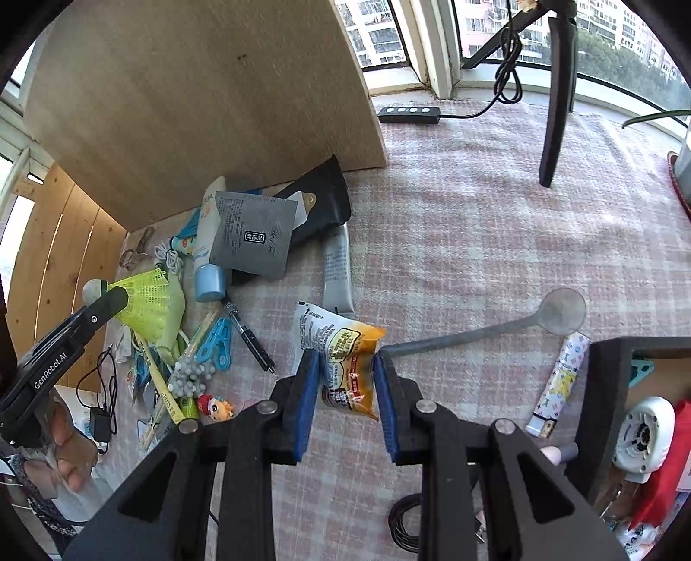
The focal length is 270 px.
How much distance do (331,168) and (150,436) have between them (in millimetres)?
345

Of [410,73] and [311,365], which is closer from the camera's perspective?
[311,365]

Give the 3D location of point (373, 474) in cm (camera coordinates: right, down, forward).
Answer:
(2.1, 14.7, 17.1)

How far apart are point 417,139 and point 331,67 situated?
0.396 ft

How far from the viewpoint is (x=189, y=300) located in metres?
0.287

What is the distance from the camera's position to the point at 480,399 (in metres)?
0.162

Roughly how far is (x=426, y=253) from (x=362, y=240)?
0.057 m

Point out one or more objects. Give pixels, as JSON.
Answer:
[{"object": "black box", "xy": [614, 410]}]

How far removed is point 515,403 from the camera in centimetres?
15.1

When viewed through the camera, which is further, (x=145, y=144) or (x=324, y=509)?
(x=145, y=144)

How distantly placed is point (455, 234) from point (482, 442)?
6.75 inches

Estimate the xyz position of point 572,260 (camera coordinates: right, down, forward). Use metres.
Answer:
(0.184, -0.022, 0.158)

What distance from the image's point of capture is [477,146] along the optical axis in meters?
0.213

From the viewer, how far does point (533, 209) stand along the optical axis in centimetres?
18.0

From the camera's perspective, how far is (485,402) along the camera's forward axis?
0.160m

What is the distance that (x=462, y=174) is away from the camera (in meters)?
0.211

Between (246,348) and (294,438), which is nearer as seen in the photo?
(294,438)

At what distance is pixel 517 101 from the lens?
0.527ft
